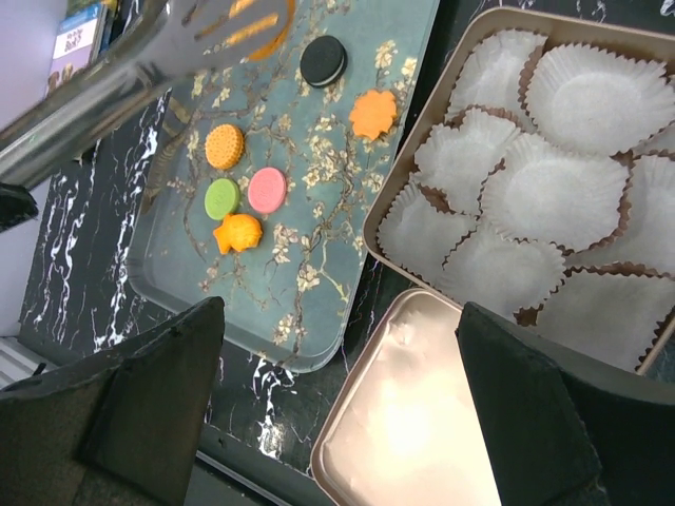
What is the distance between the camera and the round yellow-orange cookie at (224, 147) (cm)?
42.8

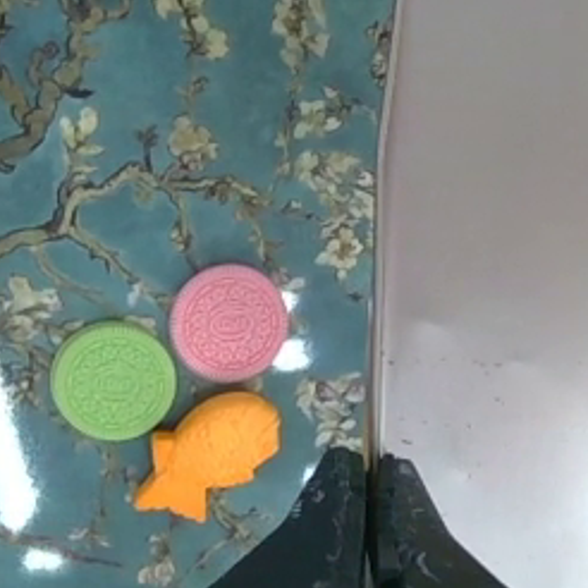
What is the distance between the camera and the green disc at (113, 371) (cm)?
34.0

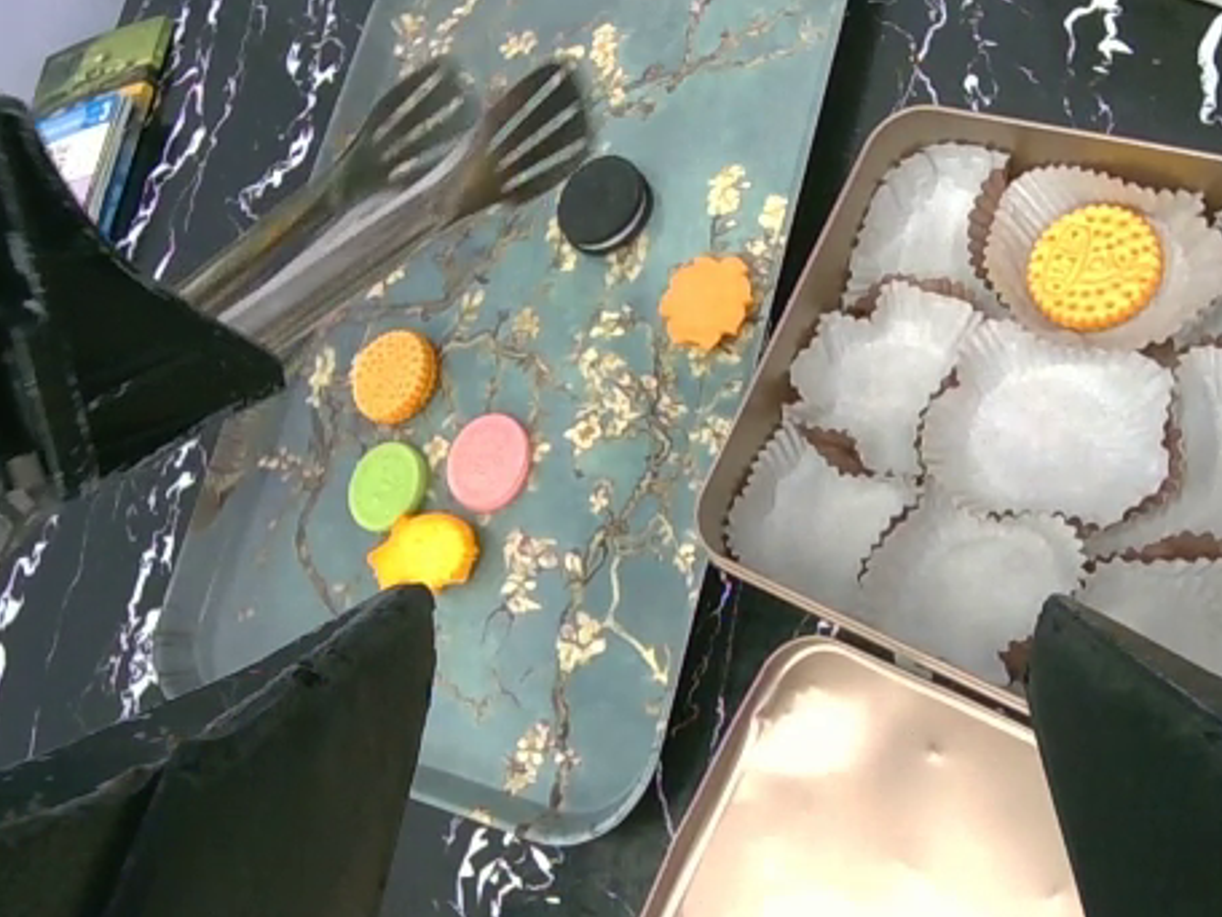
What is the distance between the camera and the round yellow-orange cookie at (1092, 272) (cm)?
37.8

